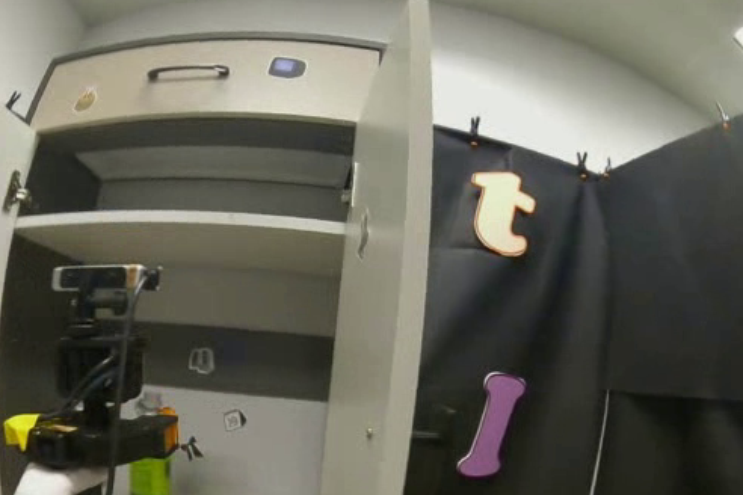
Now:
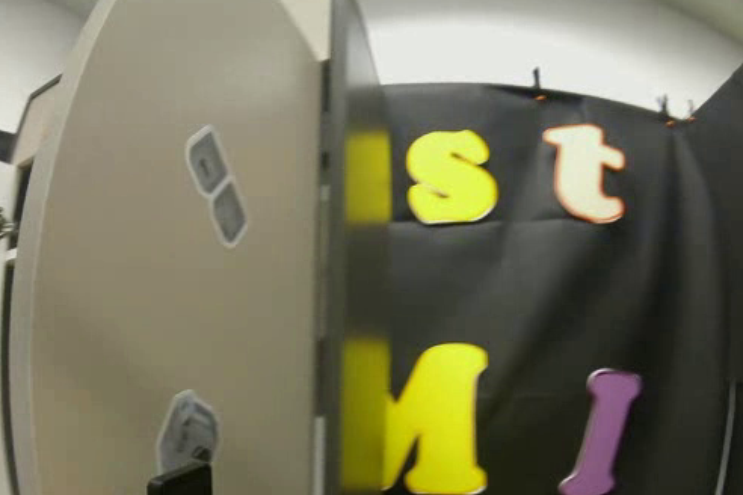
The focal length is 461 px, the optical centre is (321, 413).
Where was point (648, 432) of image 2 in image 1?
[530, 425]
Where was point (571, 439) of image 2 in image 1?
[467, 428]
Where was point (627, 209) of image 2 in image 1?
[531, 245]
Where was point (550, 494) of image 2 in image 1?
[448, 471]
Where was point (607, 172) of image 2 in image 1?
[519, 214]
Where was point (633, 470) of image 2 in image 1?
[516, 455]
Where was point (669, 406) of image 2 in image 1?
[550, 406]
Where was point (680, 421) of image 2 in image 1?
[558, 416]
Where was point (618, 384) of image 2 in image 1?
[507, 385]
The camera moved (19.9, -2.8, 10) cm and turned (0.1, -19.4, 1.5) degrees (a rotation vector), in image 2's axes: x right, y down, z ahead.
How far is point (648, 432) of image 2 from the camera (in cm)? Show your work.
In image 1: (530, 425)
Lens distortion: too large to triangulate
Estimated depth ≈ 73.9 cm
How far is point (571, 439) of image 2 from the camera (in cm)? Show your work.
In image 1: (467, 428)
Lens distortion: too large to triangulate
Estimated depth ≈ 78.8 cm
